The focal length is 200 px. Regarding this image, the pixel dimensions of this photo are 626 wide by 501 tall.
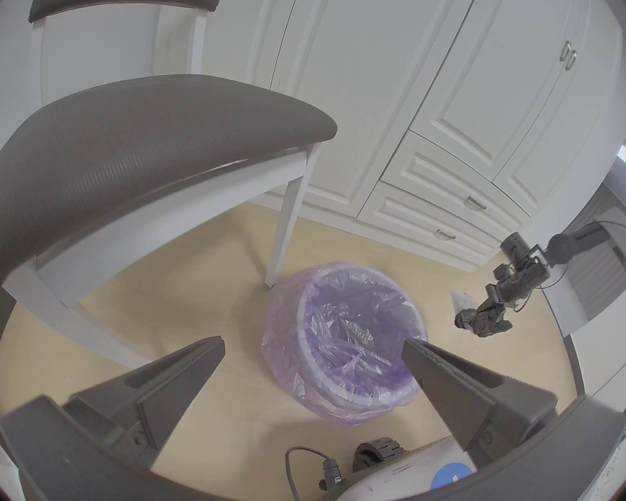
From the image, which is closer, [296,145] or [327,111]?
[296,145]

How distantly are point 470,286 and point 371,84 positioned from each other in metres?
1.027

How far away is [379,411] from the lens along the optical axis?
0.706 feet

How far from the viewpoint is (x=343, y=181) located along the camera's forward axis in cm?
62.9

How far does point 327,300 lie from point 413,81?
0.578 meters

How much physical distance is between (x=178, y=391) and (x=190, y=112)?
0.588 feet

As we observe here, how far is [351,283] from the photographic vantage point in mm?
342

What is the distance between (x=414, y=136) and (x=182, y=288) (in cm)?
76.9

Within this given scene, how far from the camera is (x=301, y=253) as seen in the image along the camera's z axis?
65.5cm

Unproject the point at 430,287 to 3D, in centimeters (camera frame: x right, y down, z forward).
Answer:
(49.5, 15.7, 75.1)

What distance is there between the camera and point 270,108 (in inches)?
6.92

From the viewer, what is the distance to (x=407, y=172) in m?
0.572

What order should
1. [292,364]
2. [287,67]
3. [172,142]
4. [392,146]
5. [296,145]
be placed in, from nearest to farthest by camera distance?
[172,142], [296,145], [292,364], [287,67], [392,146]

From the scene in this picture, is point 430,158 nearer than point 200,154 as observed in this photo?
No

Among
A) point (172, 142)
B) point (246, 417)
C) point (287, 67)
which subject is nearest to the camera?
point (172, 142)

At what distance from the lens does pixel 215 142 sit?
0.108 m

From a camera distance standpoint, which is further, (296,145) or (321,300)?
(321,300)

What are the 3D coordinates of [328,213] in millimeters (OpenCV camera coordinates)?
(59, -139, 739)

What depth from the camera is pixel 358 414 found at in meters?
0.211

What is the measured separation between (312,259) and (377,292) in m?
0.330

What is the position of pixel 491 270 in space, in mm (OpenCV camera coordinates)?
(1230, 149, 1063)

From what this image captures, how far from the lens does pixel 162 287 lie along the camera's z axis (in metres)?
0.428

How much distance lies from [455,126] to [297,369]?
0.711 meters
